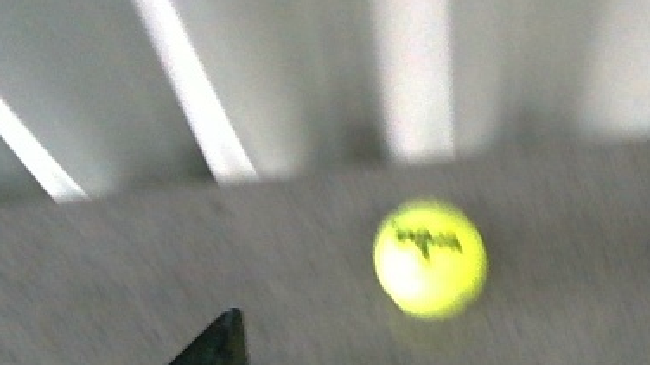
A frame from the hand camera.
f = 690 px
Prompt: How far away does the yellow ball located at (427, 255) sit from the point where this was shot?
(1) 0.822 m (2) 0.219 m (3) 0.424 m
Response: (3)

Prompt: Would you mind estimating how wide the yellow ball located at (427, 255) is?
(1) 0.180 m (2) 0.046 m (3) 0.072 m (4) 0.114 m
Response: (3)

